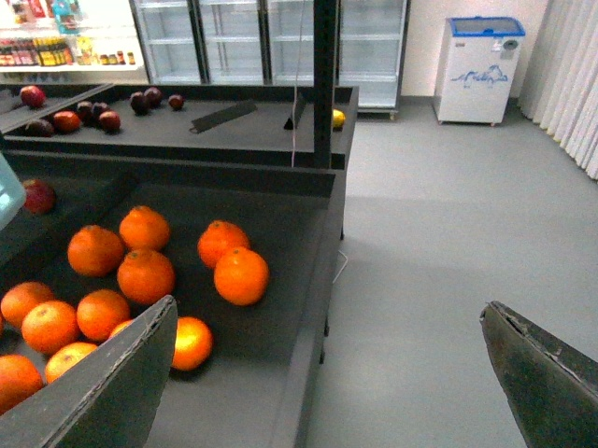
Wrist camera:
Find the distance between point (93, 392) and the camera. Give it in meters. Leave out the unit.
0.066
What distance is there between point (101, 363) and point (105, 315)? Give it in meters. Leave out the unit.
0.543
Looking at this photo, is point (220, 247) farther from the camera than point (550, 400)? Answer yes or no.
Yes
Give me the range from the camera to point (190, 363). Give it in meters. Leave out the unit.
0.513
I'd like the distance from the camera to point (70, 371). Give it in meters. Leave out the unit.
0.071
